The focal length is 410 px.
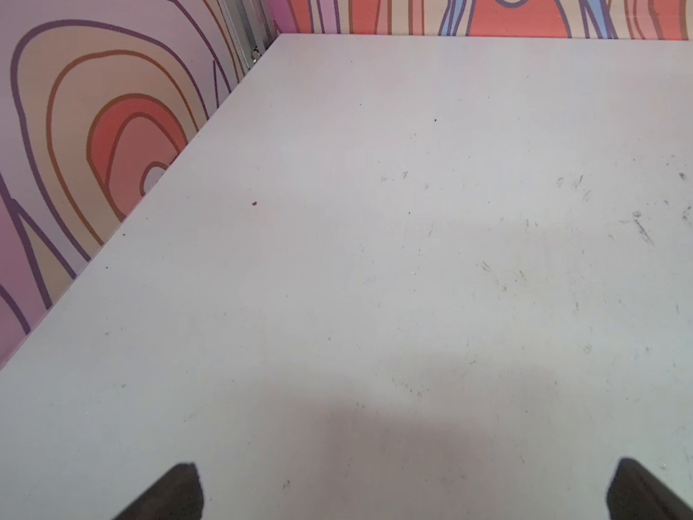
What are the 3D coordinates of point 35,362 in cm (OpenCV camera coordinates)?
(-15.2, 4.7, 22.4)

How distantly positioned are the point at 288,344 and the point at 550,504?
0.126 metres

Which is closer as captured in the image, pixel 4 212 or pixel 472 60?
pixel 4 212

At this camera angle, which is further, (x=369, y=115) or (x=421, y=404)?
(x=369, y=115)

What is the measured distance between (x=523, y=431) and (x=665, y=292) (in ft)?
0.320

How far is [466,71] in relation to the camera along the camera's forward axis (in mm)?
327

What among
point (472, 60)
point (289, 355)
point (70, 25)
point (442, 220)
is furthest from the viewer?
point (472, 60)

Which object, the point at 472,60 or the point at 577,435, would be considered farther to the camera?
the point at 472,60

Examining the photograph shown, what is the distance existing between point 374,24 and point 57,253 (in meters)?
0.338

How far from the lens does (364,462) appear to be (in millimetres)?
163

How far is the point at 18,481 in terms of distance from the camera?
0.189m

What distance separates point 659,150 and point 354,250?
0.200 metres

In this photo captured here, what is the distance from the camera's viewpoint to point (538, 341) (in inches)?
7.00

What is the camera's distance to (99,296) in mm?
245

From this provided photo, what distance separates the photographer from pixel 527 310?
188mm

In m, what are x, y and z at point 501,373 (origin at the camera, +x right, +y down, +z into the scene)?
(0.068, 0.046, 0.173)

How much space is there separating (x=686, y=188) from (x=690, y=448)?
0.145 m

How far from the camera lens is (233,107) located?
1.136 ft

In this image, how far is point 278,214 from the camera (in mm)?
261

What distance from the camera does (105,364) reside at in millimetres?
216

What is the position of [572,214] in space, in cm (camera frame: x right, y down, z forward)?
(12.8, -2.4, 21.8)

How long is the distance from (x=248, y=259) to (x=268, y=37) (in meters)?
0.313

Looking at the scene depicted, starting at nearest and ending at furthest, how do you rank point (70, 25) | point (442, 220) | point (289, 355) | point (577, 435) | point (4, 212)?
point (577, 435), point (289, 355), point (442, 220), point (4, 212), point (70, 25)
